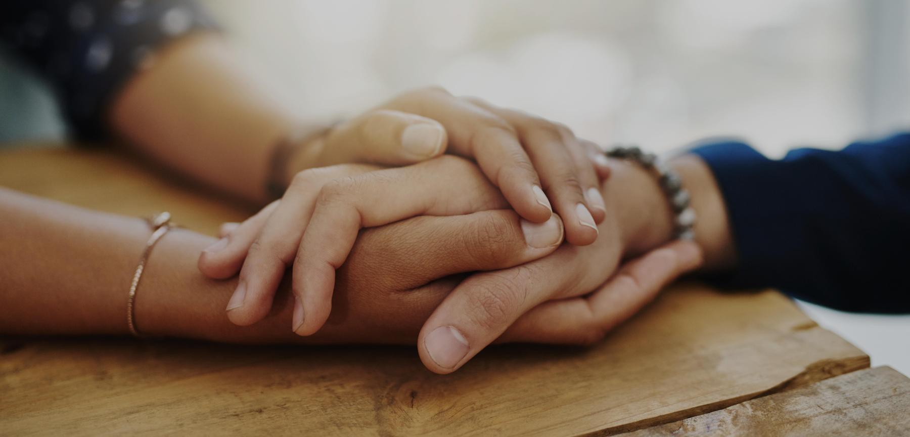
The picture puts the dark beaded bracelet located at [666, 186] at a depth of 13.9 in.
